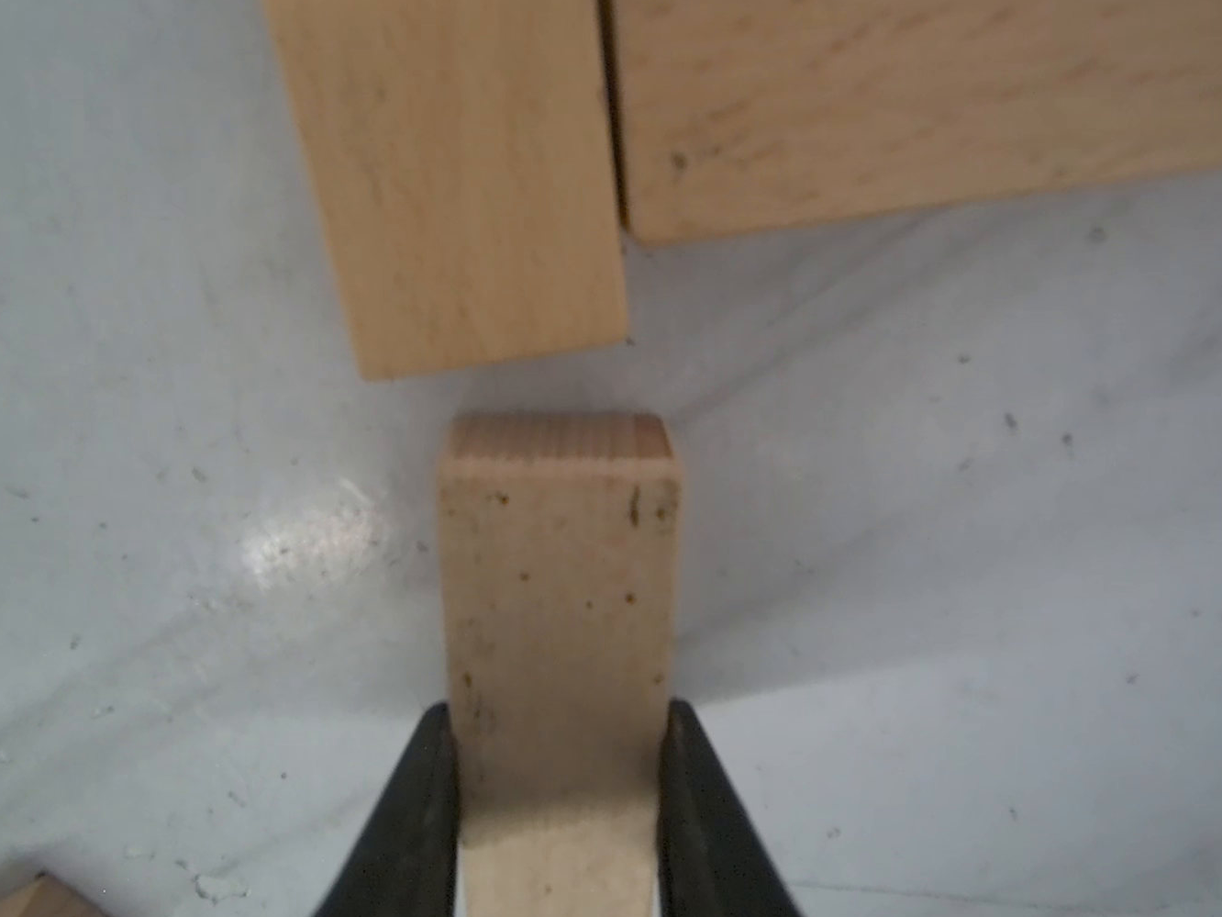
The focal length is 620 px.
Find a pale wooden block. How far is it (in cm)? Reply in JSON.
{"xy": [555, 490], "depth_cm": 7.1}
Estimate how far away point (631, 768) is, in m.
0.084
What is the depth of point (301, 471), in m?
0.084
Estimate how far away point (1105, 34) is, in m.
0.055
